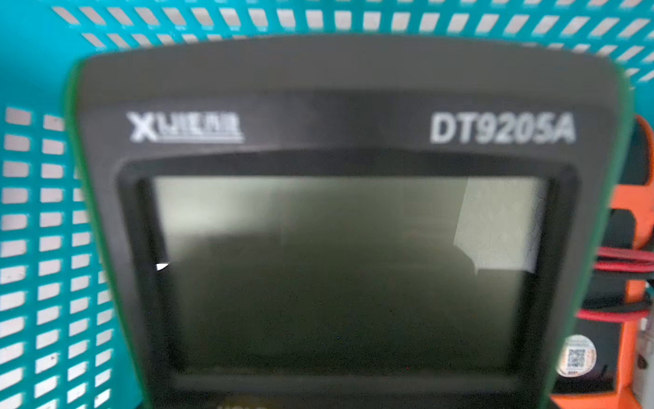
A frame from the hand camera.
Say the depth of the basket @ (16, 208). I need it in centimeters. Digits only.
14.4
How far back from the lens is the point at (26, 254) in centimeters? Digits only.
14.9
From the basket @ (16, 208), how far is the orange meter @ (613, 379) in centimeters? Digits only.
28.0
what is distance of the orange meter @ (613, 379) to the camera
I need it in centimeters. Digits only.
14.4
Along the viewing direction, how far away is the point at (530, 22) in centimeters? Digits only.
10.9
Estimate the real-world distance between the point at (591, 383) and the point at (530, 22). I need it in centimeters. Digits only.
15.1
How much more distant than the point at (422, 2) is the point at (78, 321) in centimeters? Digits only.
6.8
